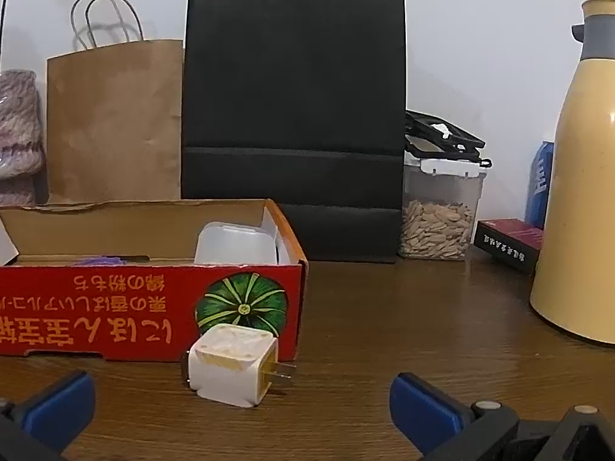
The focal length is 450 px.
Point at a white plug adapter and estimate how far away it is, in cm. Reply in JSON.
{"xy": [232, 365], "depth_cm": 25.0}
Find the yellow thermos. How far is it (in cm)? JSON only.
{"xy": [613, 219], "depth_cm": 28.4}
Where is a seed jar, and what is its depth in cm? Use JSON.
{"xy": [437, 219], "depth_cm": 51.5}
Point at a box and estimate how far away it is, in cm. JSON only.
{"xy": [84, 311], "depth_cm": 28.5}
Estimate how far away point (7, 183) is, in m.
0.548
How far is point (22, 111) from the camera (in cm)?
52.9
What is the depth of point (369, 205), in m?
0.503
